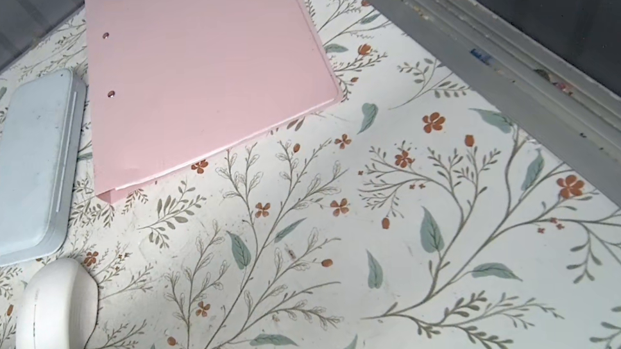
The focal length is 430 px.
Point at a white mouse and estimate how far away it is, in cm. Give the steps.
Position in the image: (56, 319)
Edge pixels: (17, 325), (90, 333)
Apparent size = √((90 − 17)² + (333 − 325)²) = 73 px
Actual size ≈ 6.0 cm
Distance = focal length × actual size / apparent size = 430 × 6.0 / 73 = 35.3 cm
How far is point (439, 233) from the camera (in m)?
0.297
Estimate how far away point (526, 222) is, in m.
0.280
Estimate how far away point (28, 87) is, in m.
0.497
